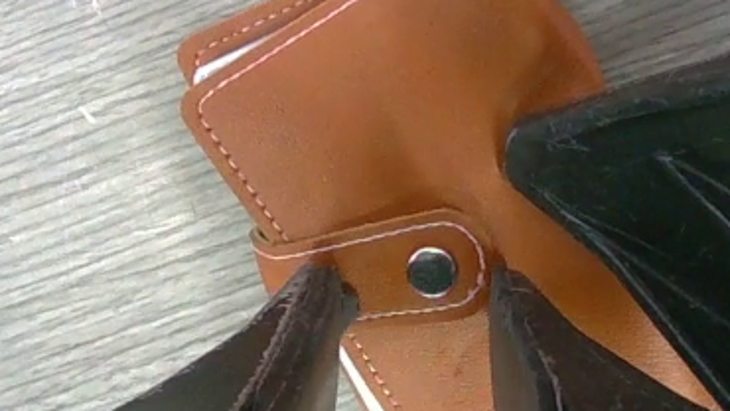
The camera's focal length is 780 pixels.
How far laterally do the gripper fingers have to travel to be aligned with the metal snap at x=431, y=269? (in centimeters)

0.4 centimeters to the right

